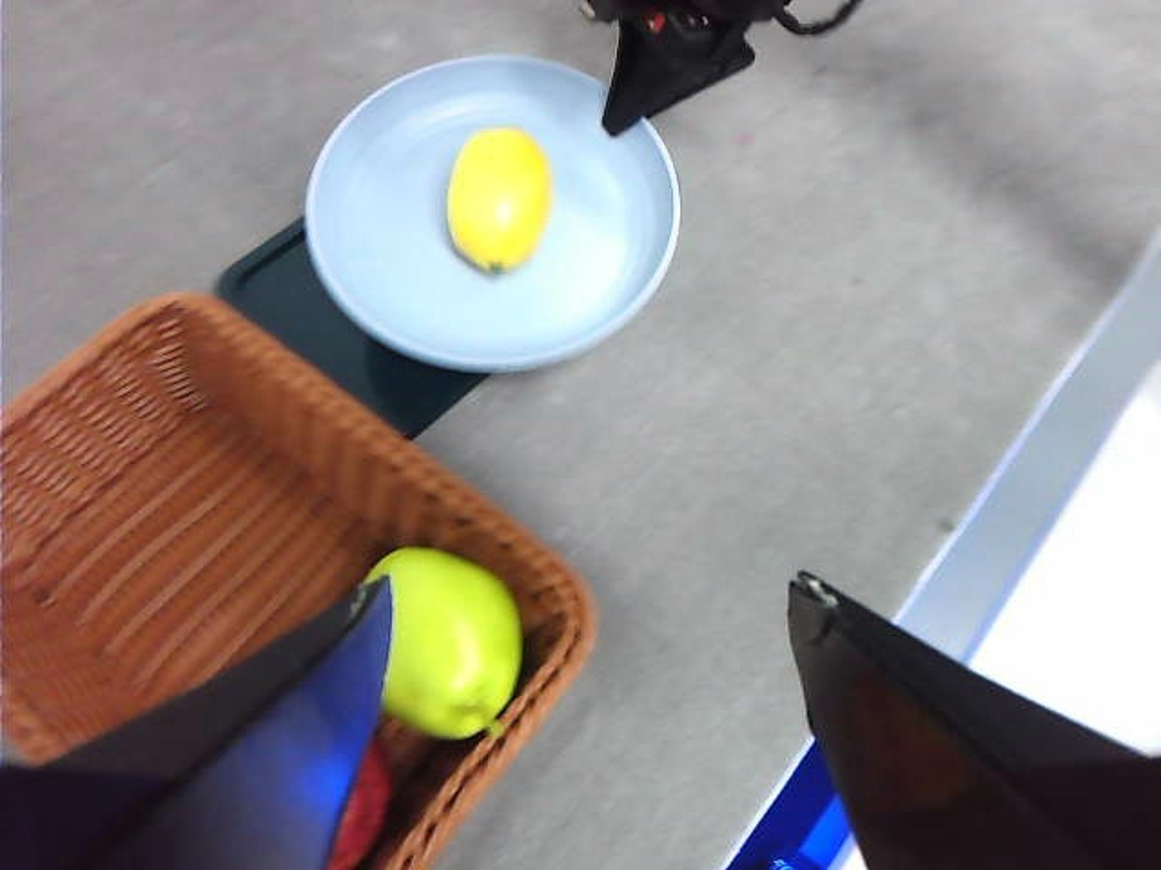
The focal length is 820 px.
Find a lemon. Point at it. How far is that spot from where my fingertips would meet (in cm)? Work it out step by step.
Where the fingertips would meet: pixel (593, 602), depth ~ 13.3 cm
Lemon: pixel (501, 176), depth ~ 46.7 cm
Ahead = object depth - fingertip depth = 46.7 - 13.3 = 33.4 cm
Right of the fingertips ~ -5.2 cm
Down from the fingertips ~ -17.4 cm
Distance = sqrt(ahead**2 + right**2 + down**2) = sqrt(33.4**2 + (-5.2)**2 + (-17.4)**2) = 38.0 cm
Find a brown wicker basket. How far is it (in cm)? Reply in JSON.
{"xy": [200, 490], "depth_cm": 43.3}
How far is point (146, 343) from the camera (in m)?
0.42
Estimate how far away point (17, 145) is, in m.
0.55
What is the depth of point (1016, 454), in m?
0.46
